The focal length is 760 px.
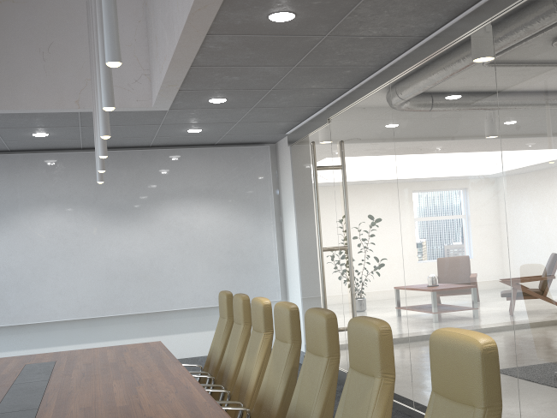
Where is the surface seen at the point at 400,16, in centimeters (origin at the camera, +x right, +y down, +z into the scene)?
(96, -150, 597)

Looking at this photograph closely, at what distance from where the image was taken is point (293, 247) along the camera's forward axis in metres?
11.7

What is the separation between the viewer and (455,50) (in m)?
6.20

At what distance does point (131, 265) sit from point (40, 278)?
130 cm

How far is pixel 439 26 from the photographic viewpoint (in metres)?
6.29

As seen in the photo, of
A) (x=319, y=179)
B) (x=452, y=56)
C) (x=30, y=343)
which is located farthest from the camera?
(x=30, y=343)

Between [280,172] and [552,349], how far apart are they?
7.57 meters

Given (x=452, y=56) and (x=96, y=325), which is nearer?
(x=452, y=56)

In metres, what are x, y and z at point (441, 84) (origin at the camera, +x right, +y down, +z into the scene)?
(1.39, -1.06, 6.47)

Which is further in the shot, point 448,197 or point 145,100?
point 145,100

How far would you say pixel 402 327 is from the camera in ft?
24.8

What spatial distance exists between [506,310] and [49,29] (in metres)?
5.85

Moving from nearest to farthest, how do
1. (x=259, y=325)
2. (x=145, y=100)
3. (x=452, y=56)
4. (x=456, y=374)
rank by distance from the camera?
(x=456, y=374)
(x=259, y=325)
(x=452, y=56)
(x=145, y=100)

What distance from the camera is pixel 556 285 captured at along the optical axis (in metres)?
4.96

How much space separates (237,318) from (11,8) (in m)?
4.44

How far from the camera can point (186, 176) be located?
11.9 m

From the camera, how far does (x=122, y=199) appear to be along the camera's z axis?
38.0ft

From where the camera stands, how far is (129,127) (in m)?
10.1

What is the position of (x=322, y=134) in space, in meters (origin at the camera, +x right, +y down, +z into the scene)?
(0.58, -0.96, 9.80)

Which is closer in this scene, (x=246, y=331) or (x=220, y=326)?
(x=246, y=331)

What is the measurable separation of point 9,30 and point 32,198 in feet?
11.1

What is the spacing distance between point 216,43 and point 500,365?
3.46 m

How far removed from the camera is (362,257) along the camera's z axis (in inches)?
339
